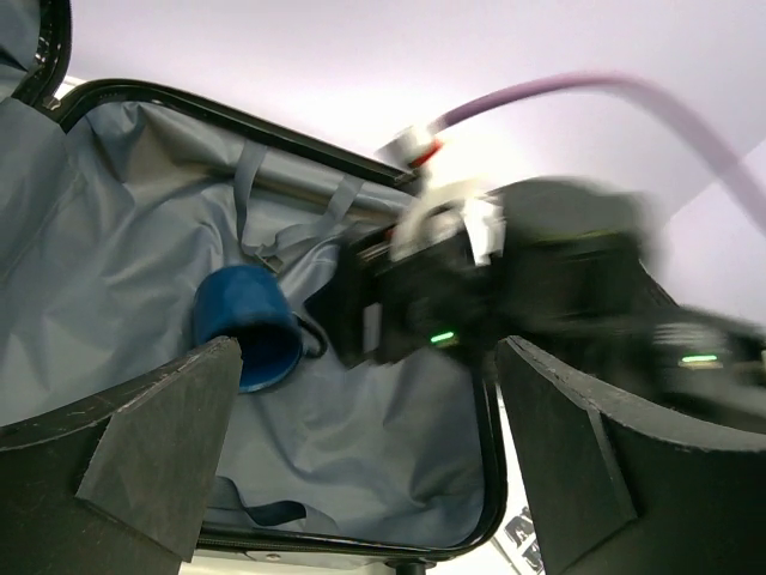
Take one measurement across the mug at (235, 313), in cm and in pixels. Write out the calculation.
Real size ≈ 11.5 cm
Opposite edges: (215, 272), (271, 385)
Size in pixels = √((271 - 215)² + (385 - 272)²) = 126 px
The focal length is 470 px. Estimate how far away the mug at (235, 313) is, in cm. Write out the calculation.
Distance from the camera = focal length × real size / size in pixels = 470 × 11.5 / 126 = 42.9 cm
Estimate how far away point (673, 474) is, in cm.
6.1
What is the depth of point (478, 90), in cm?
71.3
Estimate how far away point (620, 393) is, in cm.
9.7
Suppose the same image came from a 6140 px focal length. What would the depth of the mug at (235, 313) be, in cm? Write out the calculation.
Distance from the camera = focal length × real size / size in pixels = 6140 × 11.5 / 126 = 560.4 cm
